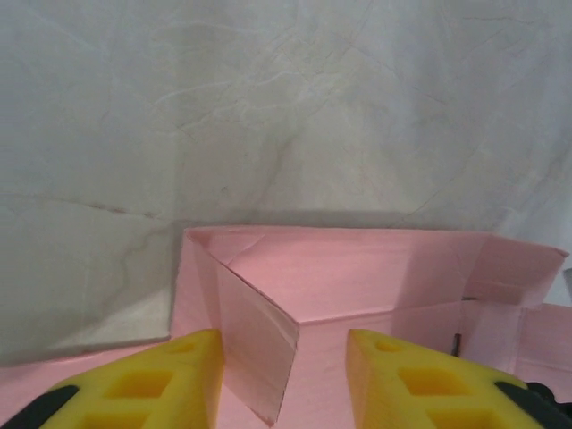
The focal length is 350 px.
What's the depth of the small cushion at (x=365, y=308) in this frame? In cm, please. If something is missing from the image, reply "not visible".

not visible

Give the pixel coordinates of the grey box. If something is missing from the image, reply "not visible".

not visible

Find the paper box. Give the pixel, then the depth in cm. If something is missing from the image, reply "not visible".

(x=375, y=277), 14.6 cm

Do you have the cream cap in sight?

no

